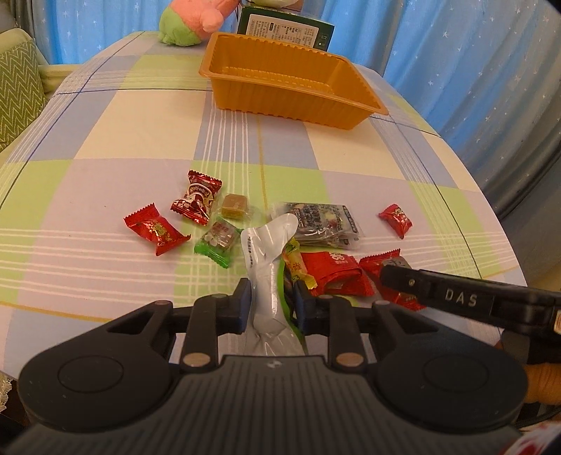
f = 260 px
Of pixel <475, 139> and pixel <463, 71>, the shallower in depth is pixel <463, 71>.
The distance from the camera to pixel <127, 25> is 699 mm.
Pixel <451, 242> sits 296 mm from the camera.
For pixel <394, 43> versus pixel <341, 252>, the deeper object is pixel <394, 43>.
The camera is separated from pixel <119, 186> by 226 mm.
